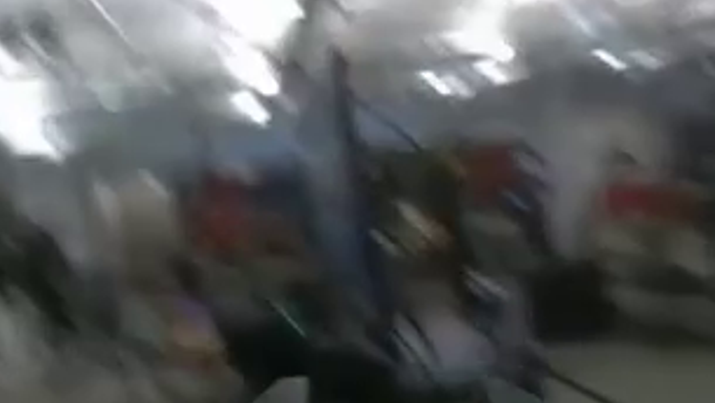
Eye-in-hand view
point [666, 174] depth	472 centimeters
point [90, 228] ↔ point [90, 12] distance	120 centimeters
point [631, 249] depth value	475 centimeters
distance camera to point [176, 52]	427 centimeters
